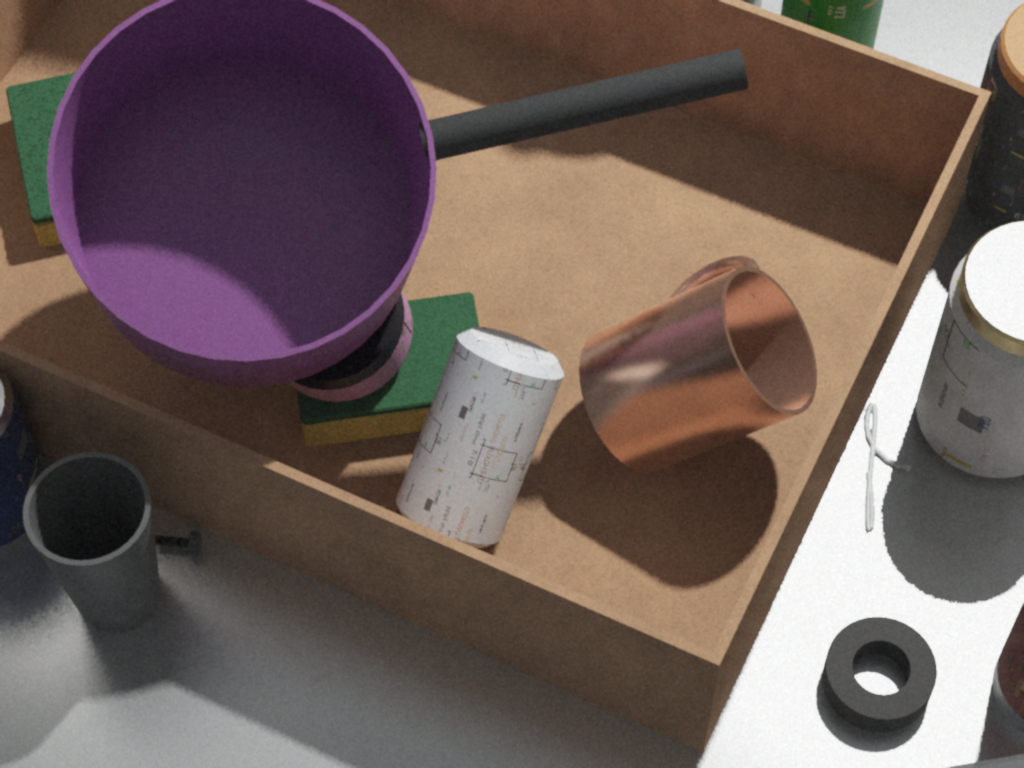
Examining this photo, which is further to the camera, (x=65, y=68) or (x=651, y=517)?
(x=65, y=68)

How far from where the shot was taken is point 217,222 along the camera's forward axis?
1270 millimetres

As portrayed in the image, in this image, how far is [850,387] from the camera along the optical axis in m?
1.209

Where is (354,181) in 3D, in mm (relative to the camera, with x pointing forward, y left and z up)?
(1281, 90, 115)

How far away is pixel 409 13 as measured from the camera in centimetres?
149.1

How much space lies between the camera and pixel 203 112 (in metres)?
1.278

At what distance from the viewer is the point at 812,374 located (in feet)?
4.161

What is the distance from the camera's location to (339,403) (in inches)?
51.28

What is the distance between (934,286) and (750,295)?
6.42 inches

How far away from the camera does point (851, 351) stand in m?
1.357

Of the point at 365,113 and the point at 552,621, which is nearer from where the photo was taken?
the point at 552,621

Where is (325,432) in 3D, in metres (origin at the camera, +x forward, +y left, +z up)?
(1.312, 0.109, -0.028)

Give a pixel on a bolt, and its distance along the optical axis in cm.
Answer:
(182,542), 128.7 cm

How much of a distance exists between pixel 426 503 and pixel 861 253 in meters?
0.340

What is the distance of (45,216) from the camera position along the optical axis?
1.371 meters

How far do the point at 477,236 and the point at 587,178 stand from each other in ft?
0.269

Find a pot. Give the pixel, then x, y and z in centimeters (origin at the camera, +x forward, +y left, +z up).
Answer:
(277, 177), at (127.7, 13.3, 11.7)

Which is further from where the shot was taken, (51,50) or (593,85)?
(51,50)

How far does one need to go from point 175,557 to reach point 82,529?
0.210 feet
